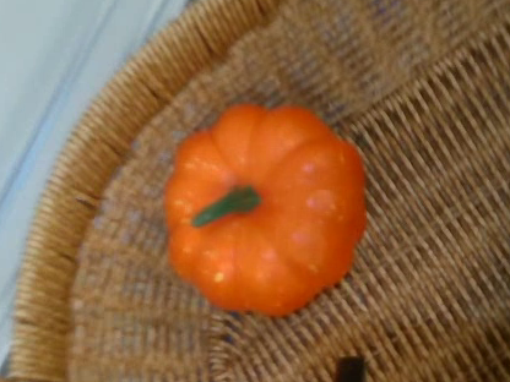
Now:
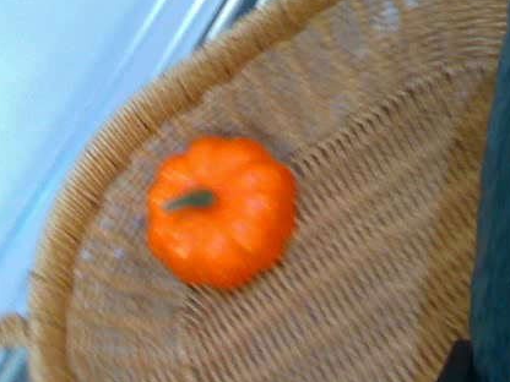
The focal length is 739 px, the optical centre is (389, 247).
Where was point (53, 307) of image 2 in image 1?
[46, 359]
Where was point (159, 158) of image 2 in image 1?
[174, 135]
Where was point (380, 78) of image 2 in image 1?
[468, 11]
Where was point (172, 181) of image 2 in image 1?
[198, 176]
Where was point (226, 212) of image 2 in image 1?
[274, 218]
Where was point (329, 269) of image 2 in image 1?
[413, 280]
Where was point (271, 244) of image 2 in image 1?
[338, 255]
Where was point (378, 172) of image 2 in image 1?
[472, 142]
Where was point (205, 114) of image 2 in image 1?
[233, 72]
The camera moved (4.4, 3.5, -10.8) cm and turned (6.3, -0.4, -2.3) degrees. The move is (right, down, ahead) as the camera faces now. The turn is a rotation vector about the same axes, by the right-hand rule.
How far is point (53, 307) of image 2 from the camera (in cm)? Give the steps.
Same point in image 1: (46, 359)
Lens distortion: small
With the camera's turn undone = (46, 359) rotated by (-6.3, 0.4, 2.3) degrees = (39, 429)
Shift in y = 429 - 307 = 122 px
Pixels from centre = 429 - 247 = 182 px
Depth = (focal length * move down - pixels from centre * move ahead) / shift = (739 * 3.5 - 182 * (-10.8)) / 122 = (2586.5 - (-1965.6)) / 122 = 4552.1 / 122 = 37.3 cm
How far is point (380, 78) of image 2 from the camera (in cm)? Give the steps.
Same point in image 1: (468, 11)
Lens distortion: small
With the camera's turn undone = (468, 11) rotated by (-6.3, 0.4, 2.3) degrees = (478, 101)
Shift in x = 478 - 380 = 98 px
Pixels from centre = 478 - 389 = 89 px
Depth = (focal length * move right - pixels from centre * move ahead) / shift = (739 * 4.4 - 89 * (-10.8)) / 98 = (3251.6 - (-961.2)) / 98 = 4212.8 / 98 = 43.0 cm
